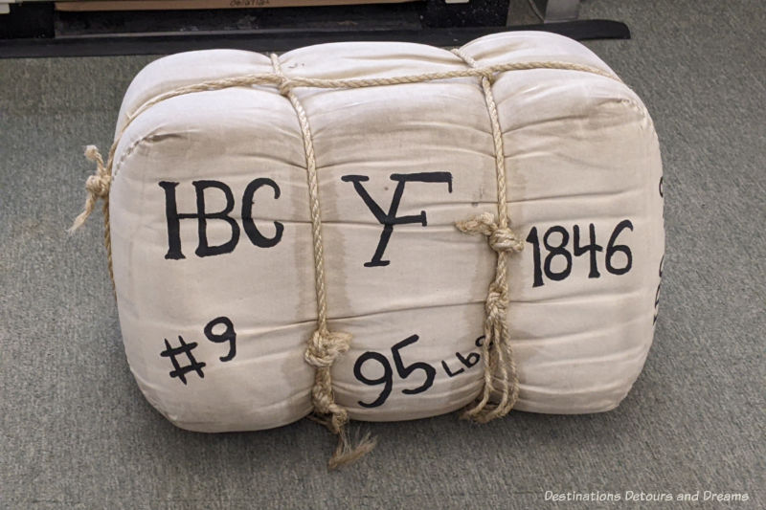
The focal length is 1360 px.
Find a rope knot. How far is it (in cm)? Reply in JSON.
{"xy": [94, 187], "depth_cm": 155.7}
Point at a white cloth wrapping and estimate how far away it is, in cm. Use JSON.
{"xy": [428, 261], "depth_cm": 154.0}
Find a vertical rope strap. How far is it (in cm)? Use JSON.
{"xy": [322, 335], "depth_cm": 153.2}
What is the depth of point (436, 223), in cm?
153.4
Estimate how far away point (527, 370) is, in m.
1.598
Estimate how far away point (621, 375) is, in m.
1.622
